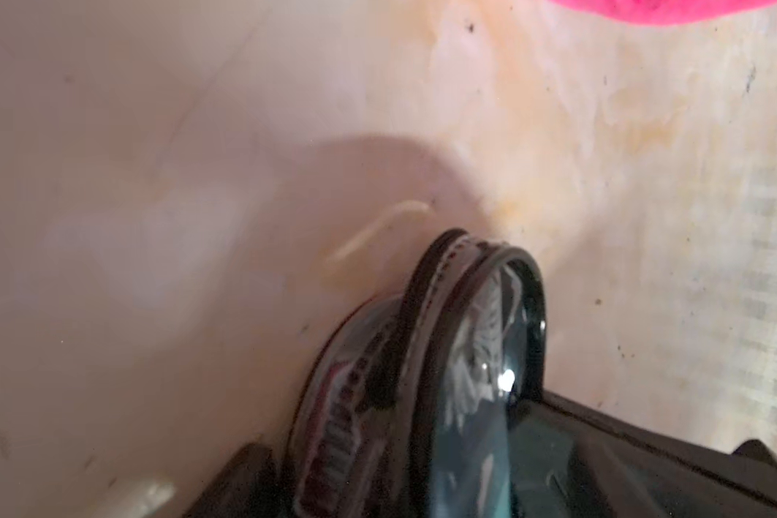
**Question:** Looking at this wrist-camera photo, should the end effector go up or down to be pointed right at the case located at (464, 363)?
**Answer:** To be aimed dead at the case located at (464, 363), I should move in my camera view up.

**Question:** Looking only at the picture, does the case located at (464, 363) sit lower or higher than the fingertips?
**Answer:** In the picture, the case located at (464, 363) appears higher than the fingertips.

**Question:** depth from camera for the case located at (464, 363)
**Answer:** The z-distance from the camera to the case located at (464, 363) is 9.6 centimeters.

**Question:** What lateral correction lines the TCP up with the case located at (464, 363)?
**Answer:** The TCP must translate sideways to align with the case located at (464, 363), by 0.9 centimeters right.

